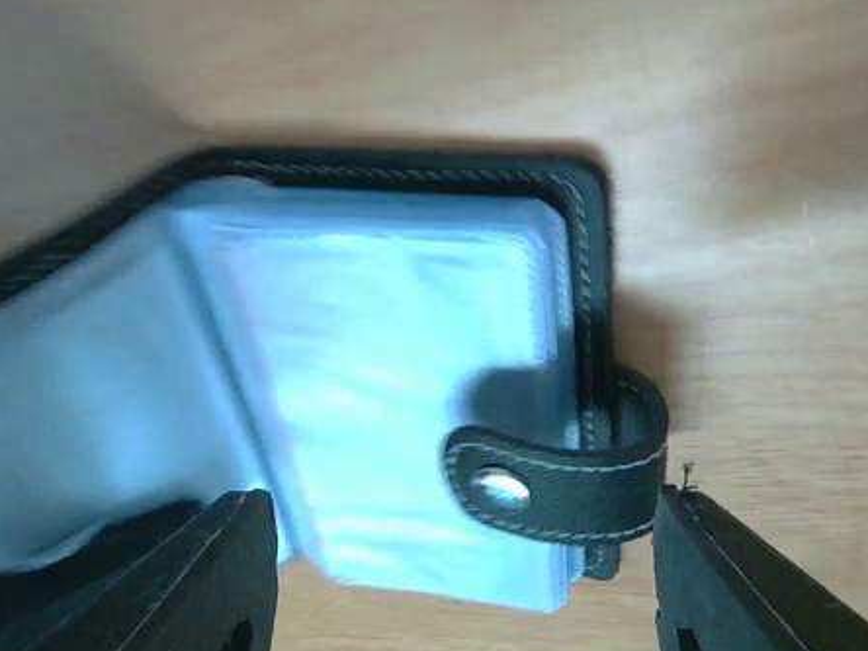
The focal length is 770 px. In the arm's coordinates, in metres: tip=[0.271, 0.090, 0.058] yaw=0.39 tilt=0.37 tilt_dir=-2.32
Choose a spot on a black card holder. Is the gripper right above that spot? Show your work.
Black card holder: pixel (589, 497)
Where the gripper would land: (539, 352)
Gap right in the picture ≈ 0.012 m
Gap up in the picture ≈ -0.018 m
Picture right, in the arm's axes = (cos(yaw), sin(yaw)) = (cos(0.39), sin(0.39)) = (0.925, 0.380)
Picture up, in the arm's axes = (-sin(yaw), cos(yaw)) = (-0.380, 0.925)
Move = gap right · picture right + gap up · picture up = 0.012 · (0.925, 0.380) + (-0.018) · (-0.380, 0.925) = (0.018, -0.012) m
New position = tip + move = (0.271, 0.090) + (0.018, -0.012) = (0.289, 0.078) m
Distance to move = √(0.018² + (-0.012)²) = 0.022 m
Lined up (within 0.02 m)? 0.022 ≥ 0.02, so no
